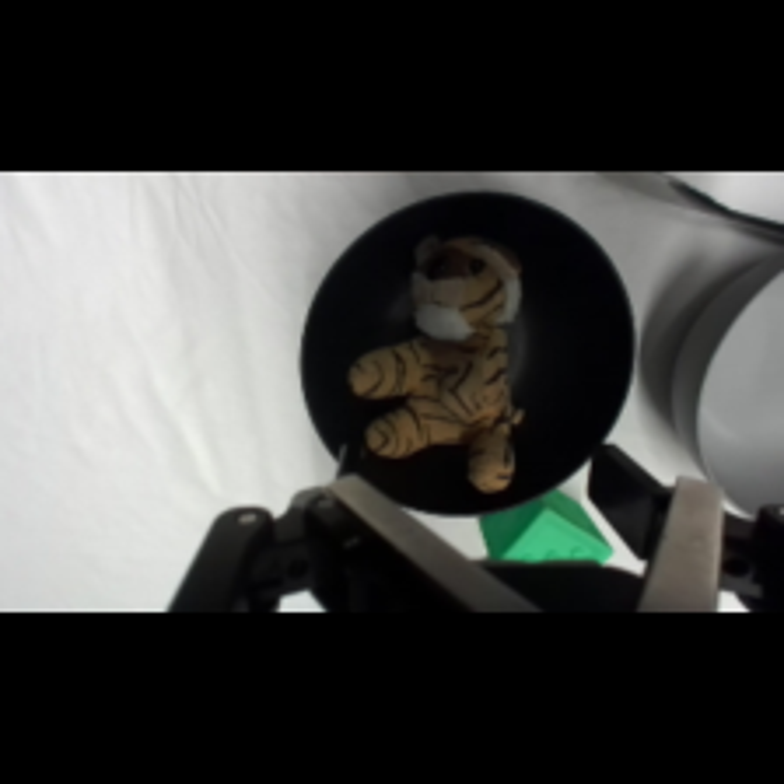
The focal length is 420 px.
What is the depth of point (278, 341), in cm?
27.9
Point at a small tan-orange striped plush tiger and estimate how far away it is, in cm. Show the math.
Location: (453, 383)
Opposite edges: (435, 239), (435, 442)
Apparent size = 442 − 239 = 203 px
Real size ≈ 11.1 cm
Distance = focal length × real size ÷ apparent size = 420 × 11.1 ÷ 203 = 23.0 cm
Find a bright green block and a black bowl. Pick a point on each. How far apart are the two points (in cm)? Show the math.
Bright green block: at (554, 526), depth ≈ 26.1 cm
Black bowl: at (572, 334), depth ≈ 25.1 cm
Gap across the image ≈ 11.8 cm
Depth gap = 26.1 − 25.1 = 1.0 cm
Straight-line distance = √(gap across the image² + depth gap²) = √(11.8² + 1.0²) = 11.8 cm
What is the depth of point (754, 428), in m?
0.29
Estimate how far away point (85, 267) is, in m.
0.27
